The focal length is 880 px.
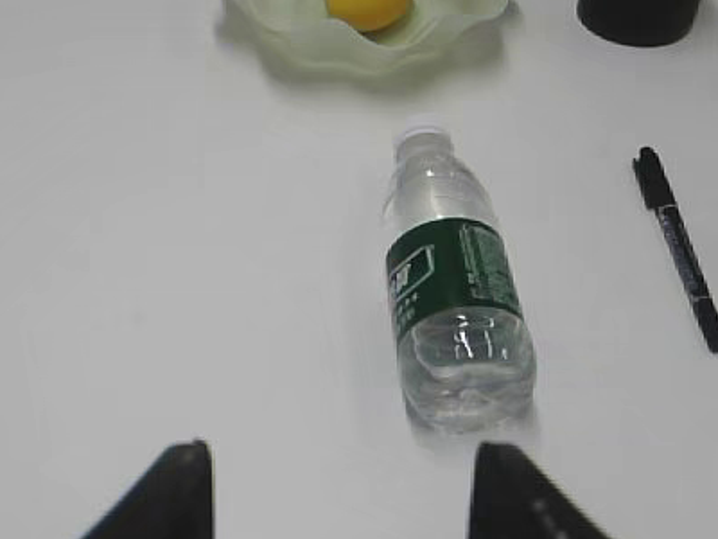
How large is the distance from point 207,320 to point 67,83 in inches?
8.82

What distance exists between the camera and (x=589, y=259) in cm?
48.0

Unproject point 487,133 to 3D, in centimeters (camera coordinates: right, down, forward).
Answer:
(7.9, -8.3, 54.7)

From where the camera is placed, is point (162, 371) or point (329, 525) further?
point (162, 371)

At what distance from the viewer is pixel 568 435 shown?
0.41m

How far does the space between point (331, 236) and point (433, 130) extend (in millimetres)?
80

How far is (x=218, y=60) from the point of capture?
0.59 m

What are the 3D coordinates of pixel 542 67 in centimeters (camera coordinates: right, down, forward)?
(12.1, -13.4, 59.2)

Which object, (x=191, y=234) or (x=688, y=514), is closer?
(x=688, y=514)

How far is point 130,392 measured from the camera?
416mm

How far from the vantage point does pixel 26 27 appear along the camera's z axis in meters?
0.61

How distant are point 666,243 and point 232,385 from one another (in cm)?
24.7

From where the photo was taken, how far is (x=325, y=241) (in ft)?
1.59

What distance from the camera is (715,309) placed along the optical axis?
0.45 m

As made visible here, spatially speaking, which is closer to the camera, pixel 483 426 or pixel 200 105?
pixel 483 426

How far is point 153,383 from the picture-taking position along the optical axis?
42.0cm

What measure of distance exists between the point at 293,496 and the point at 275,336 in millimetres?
87
